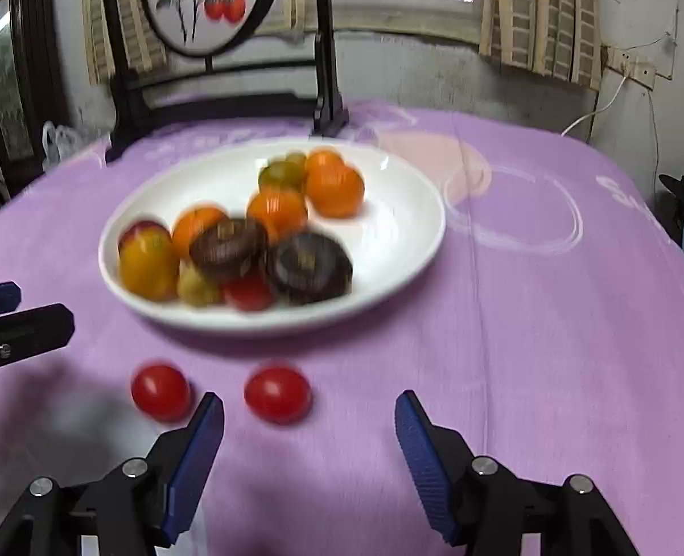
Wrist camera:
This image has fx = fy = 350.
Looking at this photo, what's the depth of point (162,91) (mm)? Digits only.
1043
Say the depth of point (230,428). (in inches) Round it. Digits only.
6
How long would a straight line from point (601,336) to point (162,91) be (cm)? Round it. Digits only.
140
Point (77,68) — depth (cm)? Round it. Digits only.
98
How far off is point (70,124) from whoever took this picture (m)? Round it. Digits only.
1.15
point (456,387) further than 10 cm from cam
yes
